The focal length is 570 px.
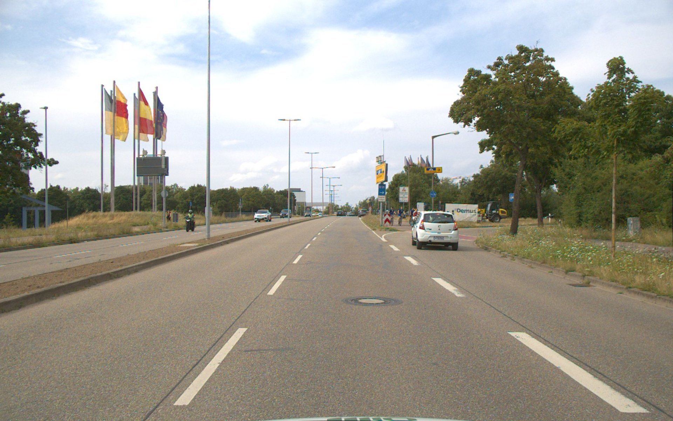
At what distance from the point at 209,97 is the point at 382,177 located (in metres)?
22.1

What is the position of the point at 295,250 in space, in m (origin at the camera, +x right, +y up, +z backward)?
(-1.81, -1.60, -21.85)

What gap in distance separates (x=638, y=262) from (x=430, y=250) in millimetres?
11467

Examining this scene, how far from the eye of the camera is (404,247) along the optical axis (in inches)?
952

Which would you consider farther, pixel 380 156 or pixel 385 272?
pixel 380 156

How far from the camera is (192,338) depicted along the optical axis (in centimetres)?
671

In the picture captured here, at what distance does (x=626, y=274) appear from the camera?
38.3ft

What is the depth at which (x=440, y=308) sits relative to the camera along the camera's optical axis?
8885 mm

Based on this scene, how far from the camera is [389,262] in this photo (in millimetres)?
16984

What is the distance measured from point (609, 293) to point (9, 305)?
10340 mm

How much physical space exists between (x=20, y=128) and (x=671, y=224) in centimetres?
4674

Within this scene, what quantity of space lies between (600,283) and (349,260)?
24.4 ft

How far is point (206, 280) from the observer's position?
40.3 feet

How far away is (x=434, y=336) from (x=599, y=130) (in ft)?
34.7

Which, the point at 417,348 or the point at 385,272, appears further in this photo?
the point at 385,272

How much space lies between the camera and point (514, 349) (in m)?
6.25

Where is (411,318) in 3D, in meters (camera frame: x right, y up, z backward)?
(0.99, -1.52, -8.09)

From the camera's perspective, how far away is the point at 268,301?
31.2ft

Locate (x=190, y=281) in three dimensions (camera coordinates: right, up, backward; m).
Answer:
(-3.24, -1.52, -12.12)

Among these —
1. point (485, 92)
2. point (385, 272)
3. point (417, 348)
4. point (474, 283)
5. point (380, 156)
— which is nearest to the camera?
point (417, 348)

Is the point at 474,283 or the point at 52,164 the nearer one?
the point at 474,283

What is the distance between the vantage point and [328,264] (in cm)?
1627

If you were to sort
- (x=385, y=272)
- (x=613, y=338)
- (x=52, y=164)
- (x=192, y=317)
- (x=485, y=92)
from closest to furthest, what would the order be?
1. (x=613, y=338)
2. (x=192, y=317)
3. (x=385, y=272)
4. (x=485, y=92)
5. (x=52, y=164)
